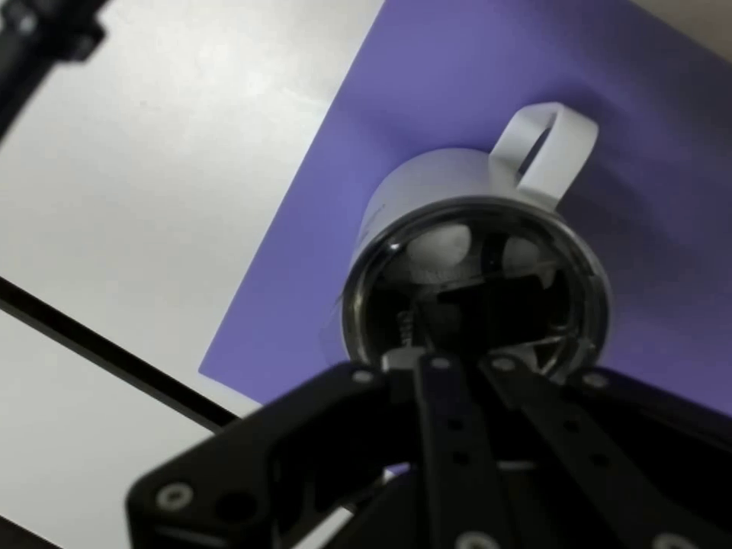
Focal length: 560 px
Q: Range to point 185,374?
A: Around 32.0 centimeters
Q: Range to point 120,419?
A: Around 33.6 centimeters
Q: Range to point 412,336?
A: Around 18.2 centimeters
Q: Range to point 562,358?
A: Around 18.4 centimeters
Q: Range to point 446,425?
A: Around 9.8 centimeters
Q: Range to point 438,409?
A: Around 10.4 centimeters
